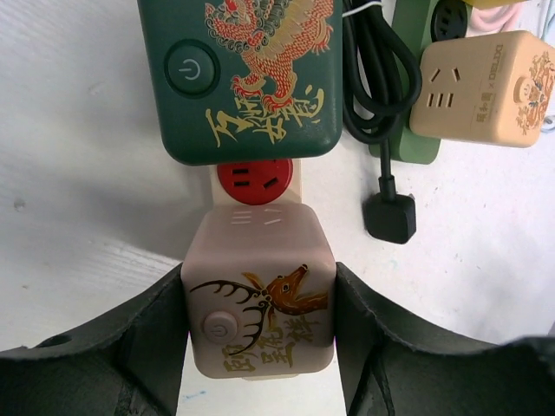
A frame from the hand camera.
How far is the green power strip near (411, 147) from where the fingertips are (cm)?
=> Around 14.8 cm.
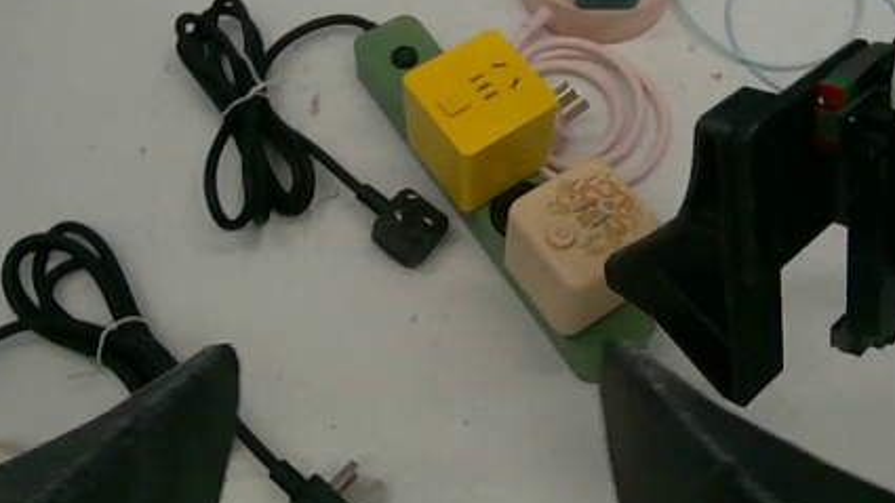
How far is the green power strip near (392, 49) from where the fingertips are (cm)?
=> Around 37.1 cm.
